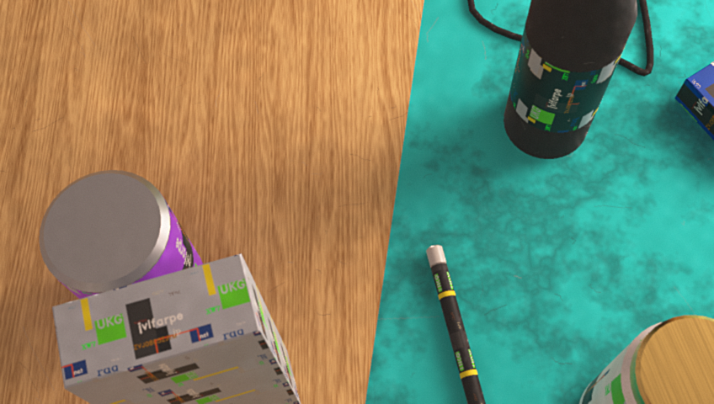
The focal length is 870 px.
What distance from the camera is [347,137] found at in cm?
62.8

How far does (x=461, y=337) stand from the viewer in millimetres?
556

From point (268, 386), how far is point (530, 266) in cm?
20.4

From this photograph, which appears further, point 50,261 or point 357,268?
point 357,268

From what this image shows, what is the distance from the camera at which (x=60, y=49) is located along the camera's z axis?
667mm

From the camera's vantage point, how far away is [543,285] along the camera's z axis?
578 millimetres

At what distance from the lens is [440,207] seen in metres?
0.603

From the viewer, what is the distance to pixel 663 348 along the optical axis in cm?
42.0

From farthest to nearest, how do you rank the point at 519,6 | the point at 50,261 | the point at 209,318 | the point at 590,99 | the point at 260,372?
the point at 519,6 → the point at 590,99 → the point at 50,261 → the point at 260,372 → the point at 209,318

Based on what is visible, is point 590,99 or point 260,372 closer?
point 260,372

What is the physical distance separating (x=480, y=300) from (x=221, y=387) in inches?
7.81

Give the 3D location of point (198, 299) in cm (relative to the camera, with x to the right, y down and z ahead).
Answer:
(-7.1, 4.3, 38.9)

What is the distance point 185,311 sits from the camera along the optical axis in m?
0.387

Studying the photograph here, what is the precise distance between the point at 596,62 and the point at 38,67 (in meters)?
0.412

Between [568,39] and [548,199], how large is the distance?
0.147 meters

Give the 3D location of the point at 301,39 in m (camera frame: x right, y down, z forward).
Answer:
(-0.042, -0.123, 0.662)

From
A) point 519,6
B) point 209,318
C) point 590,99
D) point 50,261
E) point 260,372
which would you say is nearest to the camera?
point 209,318

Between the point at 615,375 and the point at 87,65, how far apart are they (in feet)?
1.449

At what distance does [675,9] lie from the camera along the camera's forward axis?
2.163 feet

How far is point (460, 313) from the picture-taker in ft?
1.879

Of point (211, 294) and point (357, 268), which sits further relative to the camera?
point (357, 268)

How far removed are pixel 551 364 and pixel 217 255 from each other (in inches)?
9.16

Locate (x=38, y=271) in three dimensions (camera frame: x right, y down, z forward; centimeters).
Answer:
(-21.7, 4.7, 59.7)
